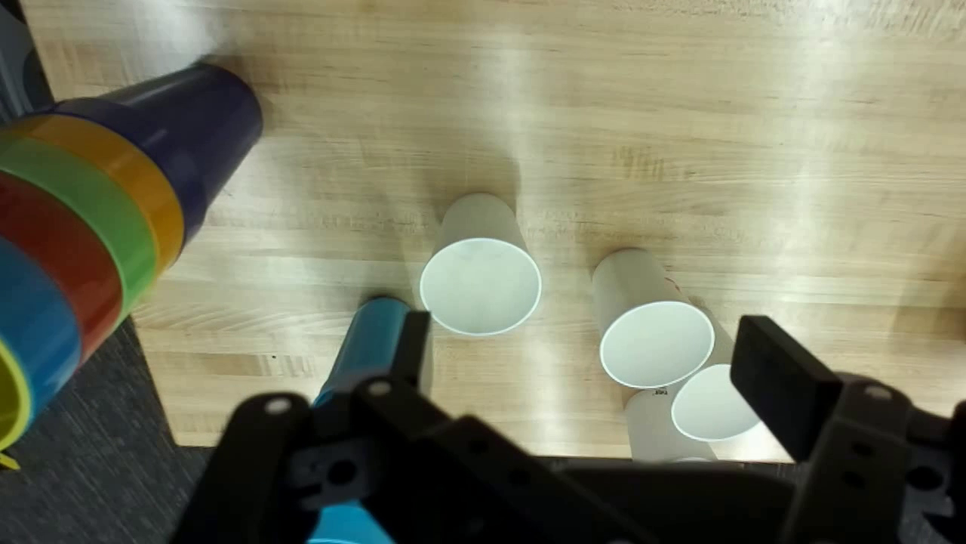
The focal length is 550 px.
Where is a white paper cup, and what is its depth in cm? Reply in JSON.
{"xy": [481, 284], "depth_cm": 37.5}
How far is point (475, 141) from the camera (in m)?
0.399
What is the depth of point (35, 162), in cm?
21.2
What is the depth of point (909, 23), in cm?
36.0
